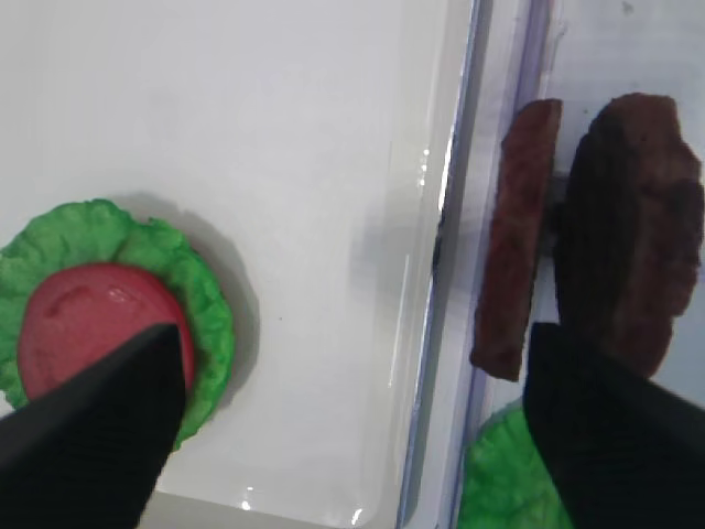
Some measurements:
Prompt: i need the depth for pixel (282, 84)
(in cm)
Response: around 23.0 cm

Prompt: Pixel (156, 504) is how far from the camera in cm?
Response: around 27.4 cm

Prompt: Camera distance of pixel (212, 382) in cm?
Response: around 23.3 cm

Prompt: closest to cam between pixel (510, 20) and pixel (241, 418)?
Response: pixel (510, 20)

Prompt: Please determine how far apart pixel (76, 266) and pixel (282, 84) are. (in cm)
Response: around 11.6 cm

